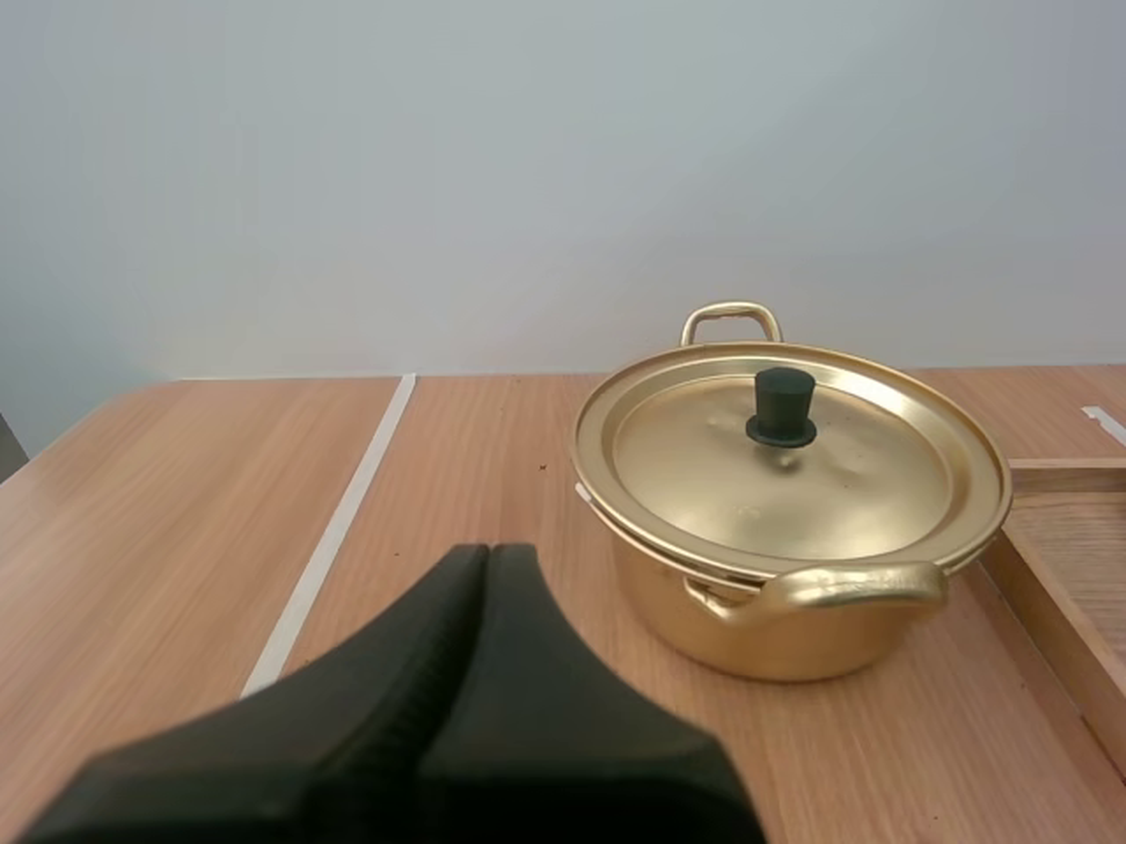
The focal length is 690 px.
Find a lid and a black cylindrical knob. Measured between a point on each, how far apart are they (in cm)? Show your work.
Lid: at (760, 458), depth ≈ 26.9 cm
Black cylindrical knob: at (780, 422), depth ≈ 27.0 cm
Difference across the image ≈ 1.6 cm
Depth difference = 27.0 - 26.9 = 0.1 cm
Total distance = sqrt(difference across the image^2 + depth difference^2) = sqrt(1.6^2 + 0.1^2) = 1.6 cm
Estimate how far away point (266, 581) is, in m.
0.325
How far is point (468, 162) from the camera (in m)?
0.422
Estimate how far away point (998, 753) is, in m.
0.237
